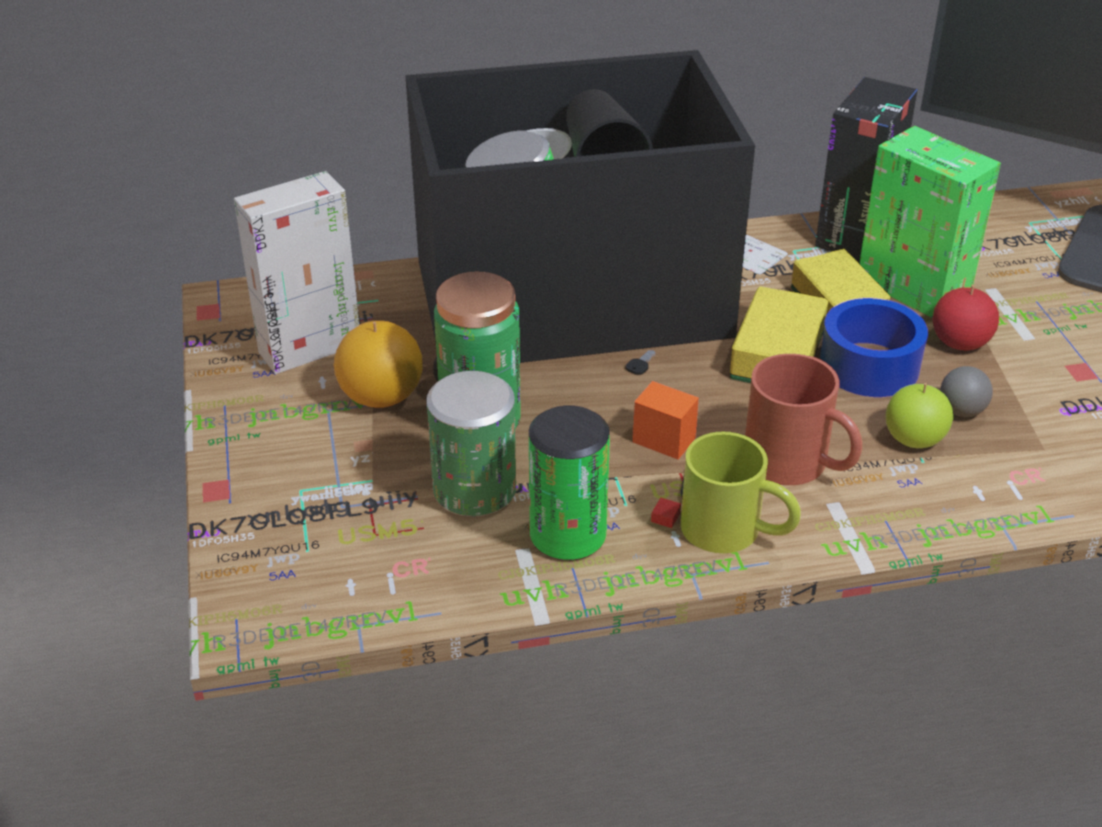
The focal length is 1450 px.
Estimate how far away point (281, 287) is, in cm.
137.0
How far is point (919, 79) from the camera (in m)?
3.692
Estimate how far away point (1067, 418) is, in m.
1.371
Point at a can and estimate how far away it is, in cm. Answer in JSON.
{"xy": [568, 481], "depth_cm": 116.6}
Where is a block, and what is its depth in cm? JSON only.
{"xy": [665, 420], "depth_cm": 130.7}
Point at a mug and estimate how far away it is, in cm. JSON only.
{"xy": [729, 505], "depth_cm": 119.8}
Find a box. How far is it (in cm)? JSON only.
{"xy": [857, 159], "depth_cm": 151.1}
